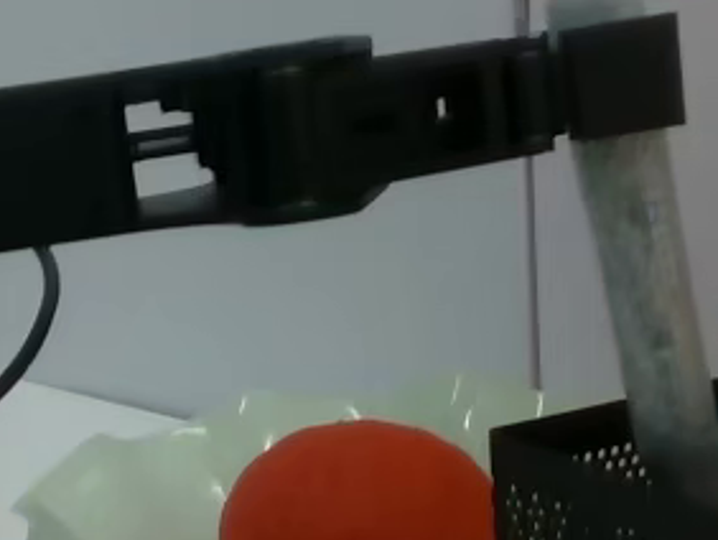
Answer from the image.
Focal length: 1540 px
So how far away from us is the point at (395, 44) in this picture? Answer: That's 60.0 centimeters.
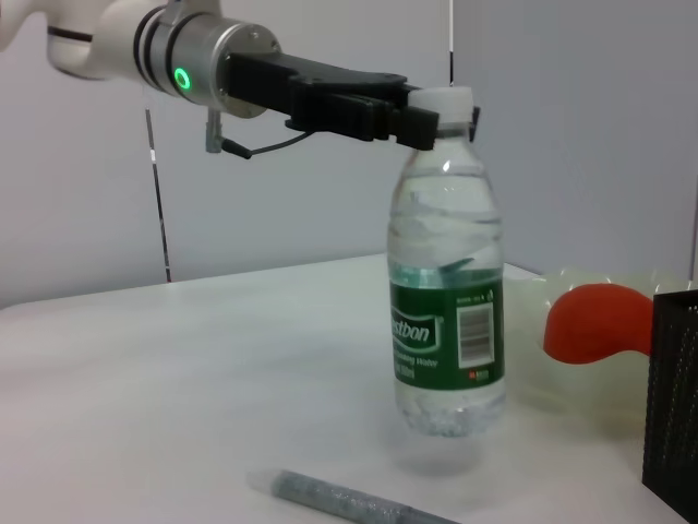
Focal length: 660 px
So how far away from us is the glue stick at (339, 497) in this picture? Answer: That's 35.0 centimeters.
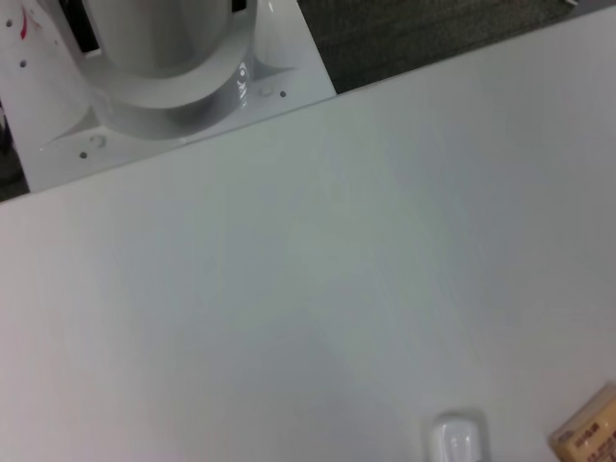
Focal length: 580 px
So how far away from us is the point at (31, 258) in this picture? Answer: That's 18.4 centimeters.
